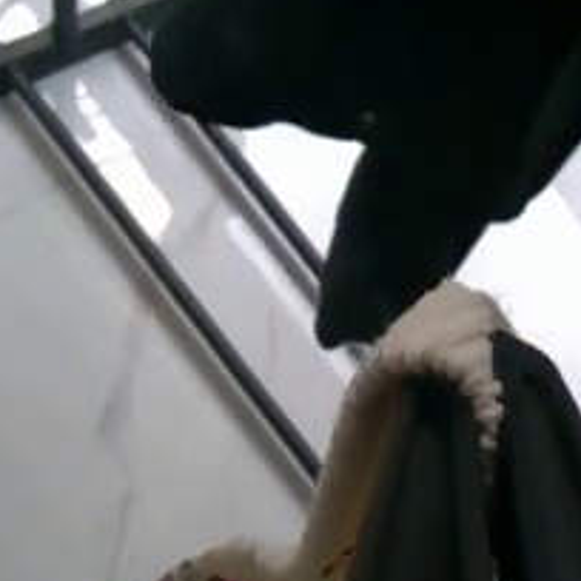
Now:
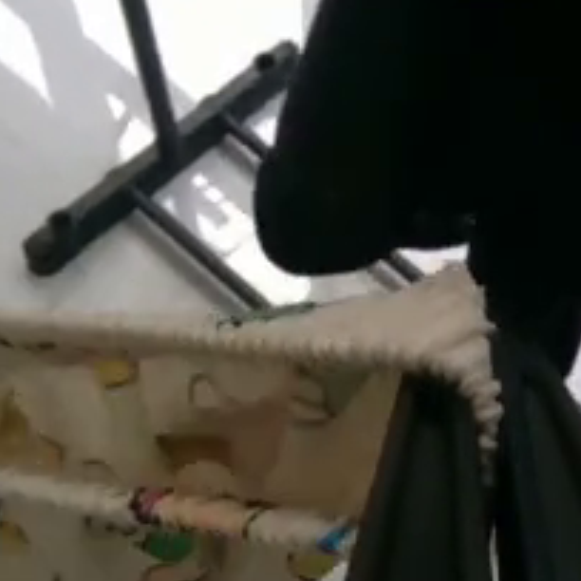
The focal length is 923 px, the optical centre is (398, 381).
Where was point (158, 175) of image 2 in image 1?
[45, 62]
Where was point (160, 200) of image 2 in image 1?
[41, 91]
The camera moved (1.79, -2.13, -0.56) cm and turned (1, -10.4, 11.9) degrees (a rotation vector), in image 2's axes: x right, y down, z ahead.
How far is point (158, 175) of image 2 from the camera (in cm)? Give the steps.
Match in image 1: (45, 62)
Lens distortion: small
Without the rotation = (45, 62) rotated by (-1, 10.4, -11.9) degrees = (175, 155)
Disparity in y = 155 - 175 = -20 px
Pixels from centre = 155 - 381 = -226 px
Depth = (focal length * move down - pixels from centre * move ahead) / disparity = (923 * (-2.13) - (-226) * (-0.56)) / (-20) = (-1965.99 - 126.56) / (-20) = -2092.55 / (-20) = 104.6 cm
